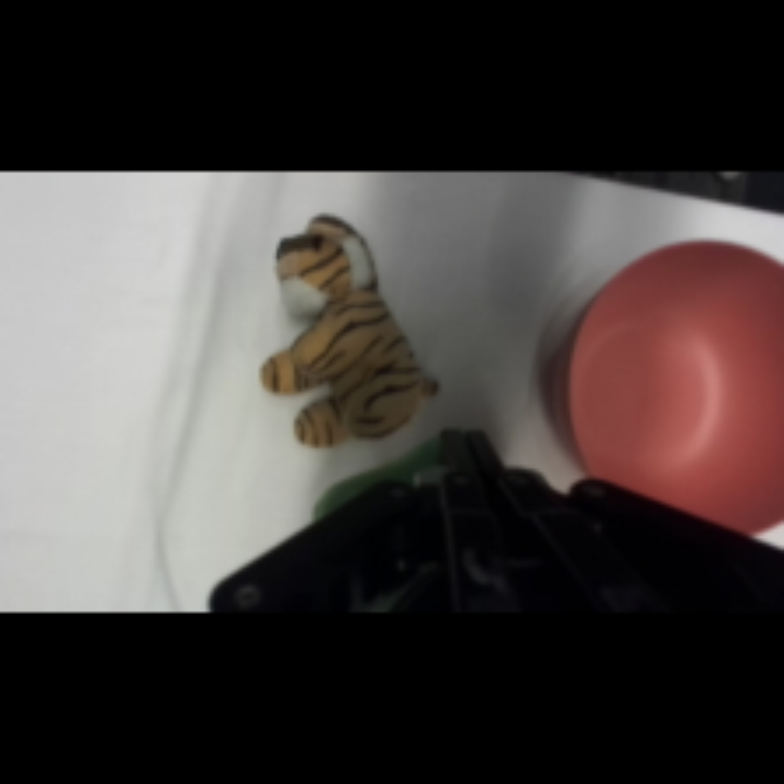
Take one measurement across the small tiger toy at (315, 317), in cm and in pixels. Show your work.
True size ≈ 12.7 cm
Edge pixels: (280, 246), (377, 440)
Size in pixels = sqrt((377 - 280)^2 + (440 - 246)^2) = 217 px
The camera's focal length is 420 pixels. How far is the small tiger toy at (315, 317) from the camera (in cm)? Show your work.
Distance from the camera = focal length * true size / size in pixels = 420 * 12.7 / 217 = 24.6 cm
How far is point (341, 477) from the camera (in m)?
0.294
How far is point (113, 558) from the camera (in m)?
0.283
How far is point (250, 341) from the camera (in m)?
0.291
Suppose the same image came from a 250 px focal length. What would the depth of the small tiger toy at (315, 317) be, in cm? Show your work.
Distance from the camera = focal length * true size / size in pixels = 250 * 12.7 / 217 = 14.6 cm
